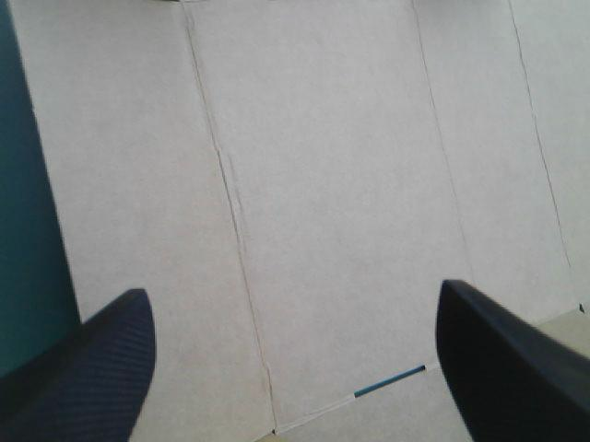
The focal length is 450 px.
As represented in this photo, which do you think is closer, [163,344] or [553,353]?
[553,353]

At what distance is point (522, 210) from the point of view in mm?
400

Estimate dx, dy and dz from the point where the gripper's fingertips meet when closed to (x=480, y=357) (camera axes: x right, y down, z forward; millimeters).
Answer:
(38, 2, -24)

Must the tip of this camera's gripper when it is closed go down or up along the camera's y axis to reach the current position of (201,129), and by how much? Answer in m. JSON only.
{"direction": "up", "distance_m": 0.077}

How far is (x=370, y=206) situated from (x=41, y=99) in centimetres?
22.8

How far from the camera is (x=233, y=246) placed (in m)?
0.308

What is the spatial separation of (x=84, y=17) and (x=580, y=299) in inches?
18.35

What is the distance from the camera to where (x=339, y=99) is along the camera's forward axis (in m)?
0.340

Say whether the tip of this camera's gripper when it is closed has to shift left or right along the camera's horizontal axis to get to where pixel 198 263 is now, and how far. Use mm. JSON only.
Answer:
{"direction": "left", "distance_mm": 62}

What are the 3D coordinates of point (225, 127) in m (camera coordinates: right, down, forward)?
(-0.045, -0.048, 0.309)

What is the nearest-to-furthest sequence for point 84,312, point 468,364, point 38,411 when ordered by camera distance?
point 38,411
point 468,364
point 84,312

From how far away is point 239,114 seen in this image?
0.313 m

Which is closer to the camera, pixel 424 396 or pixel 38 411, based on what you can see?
pixel 38 411

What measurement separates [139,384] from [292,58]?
0.869 feet

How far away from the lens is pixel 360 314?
0.340 m

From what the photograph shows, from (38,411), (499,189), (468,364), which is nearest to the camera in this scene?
(38,411)

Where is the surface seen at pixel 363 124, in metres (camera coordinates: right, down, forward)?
(0.055, -0.056, 0.346)

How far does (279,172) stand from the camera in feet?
1.053

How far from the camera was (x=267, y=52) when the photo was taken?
12.64 inches

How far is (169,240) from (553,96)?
1.170 feet

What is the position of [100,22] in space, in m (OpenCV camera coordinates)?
(-0.116, -0.108, 0.281)

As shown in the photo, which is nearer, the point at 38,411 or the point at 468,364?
the point at 38,411

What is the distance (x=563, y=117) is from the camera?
0.417m

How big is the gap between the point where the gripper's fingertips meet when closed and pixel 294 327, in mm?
210

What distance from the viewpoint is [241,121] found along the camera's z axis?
1.027 feet

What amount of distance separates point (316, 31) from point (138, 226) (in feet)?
0.613

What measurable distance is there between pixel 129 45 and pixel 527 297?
0.375 m
